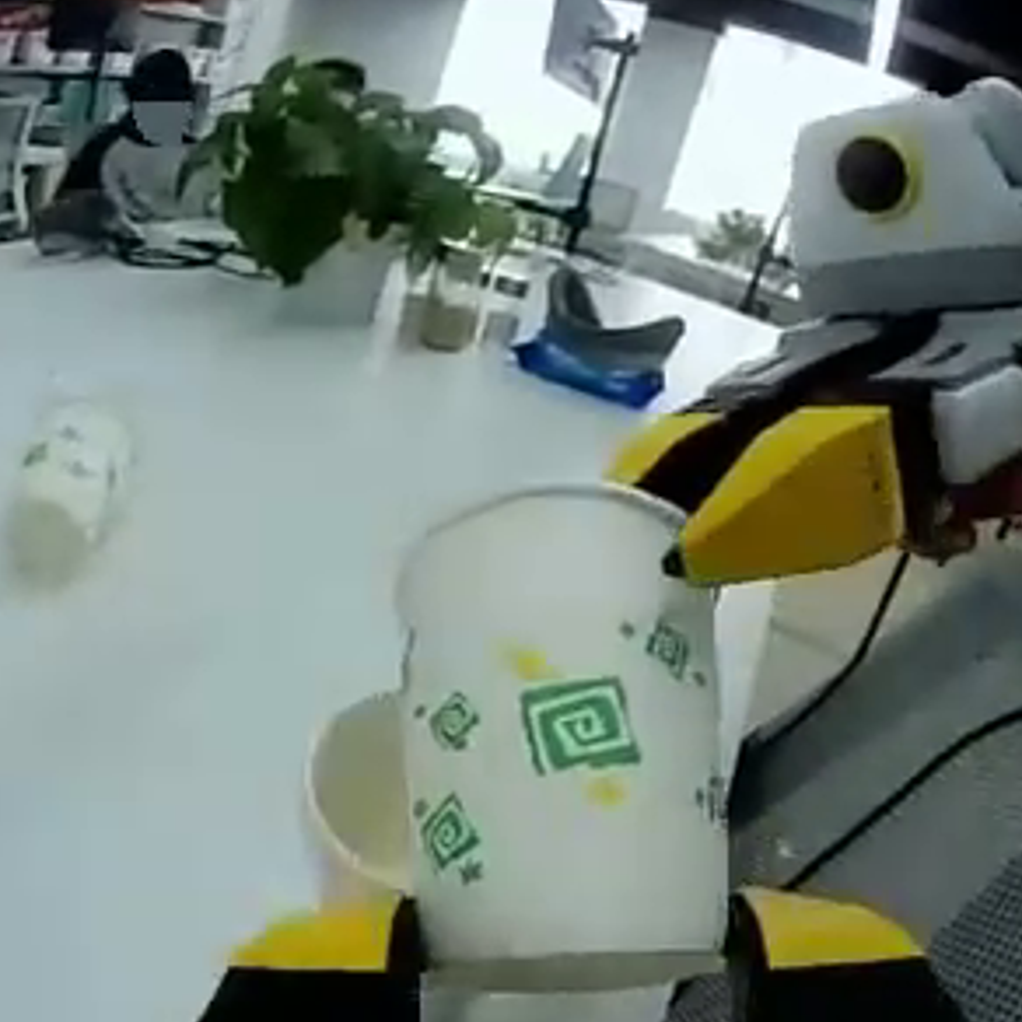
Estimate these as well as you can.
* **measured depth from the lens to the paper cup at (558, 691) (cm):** 11.6
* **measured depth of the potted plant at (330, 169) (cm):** 65.1
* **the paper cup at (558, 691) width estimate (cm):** 5.3
